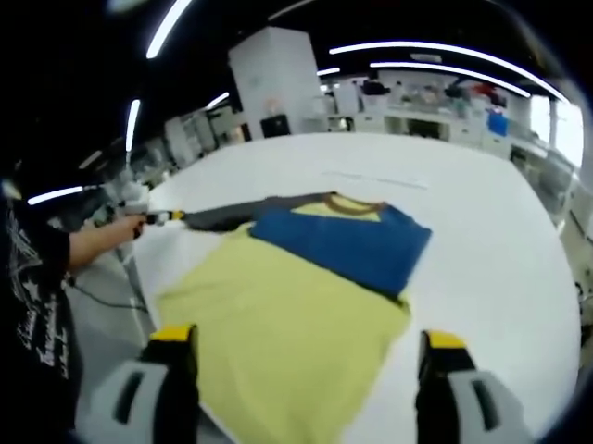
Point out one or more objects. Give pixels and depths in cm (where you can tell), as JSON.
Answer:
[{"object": "T-shirt", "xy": [306, 305], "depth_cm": 23.8}, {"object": "white worktop", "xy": [482, 203]}, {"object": "black printed sleeve", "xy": [37, 305]}, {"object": "brown-edged collar", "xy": [345, 203], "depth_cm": 38.6}, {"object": "blue panel", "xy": [347, 245], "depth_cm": 29.7}]

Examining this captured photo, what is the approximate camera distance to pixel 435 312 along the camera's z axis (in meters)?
0.181

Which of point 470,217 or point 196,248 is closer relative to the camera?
point 470,217

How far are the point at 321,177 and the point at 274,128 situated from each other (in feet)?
7.706

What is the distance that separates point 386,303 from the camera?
0.689ft

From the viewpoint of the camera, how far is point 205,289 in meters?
0.297

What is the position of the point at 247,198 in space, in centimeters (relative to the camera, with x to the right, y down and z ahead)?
(-16.1, -11.4, 53.4)

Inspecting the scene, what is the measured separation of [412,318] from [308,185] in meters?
0.410

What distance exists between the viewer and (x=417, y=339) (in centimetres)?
16.6

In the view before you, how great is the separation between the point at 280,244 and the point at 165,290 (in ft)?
0.862

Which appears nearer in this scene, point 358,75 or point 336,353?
point 336,353

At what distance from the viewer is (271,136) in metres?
2.482

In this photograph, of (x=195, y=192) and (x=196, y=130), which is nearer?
(x=195, y=192)

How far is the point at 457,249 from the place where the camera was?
23.4 centimetres

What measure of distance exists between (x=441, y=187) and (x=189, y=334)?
504mm

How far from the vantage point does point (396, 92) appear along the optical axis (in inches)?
126.00

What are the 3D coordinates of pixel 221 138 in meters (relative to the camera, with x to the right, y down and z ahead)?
(-2.300, -2.793, 4.585)

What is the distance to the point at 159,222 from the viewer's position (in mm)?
408
